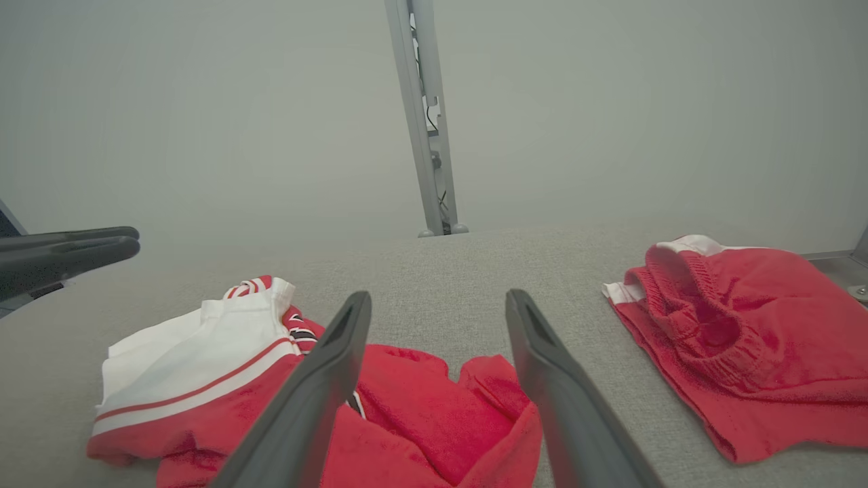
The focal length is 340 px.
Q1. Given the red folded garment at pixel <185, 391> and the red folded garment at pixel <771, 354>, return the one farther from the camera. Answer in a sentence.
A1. The red folded garment at pixel <185, 391> is the more distant one.

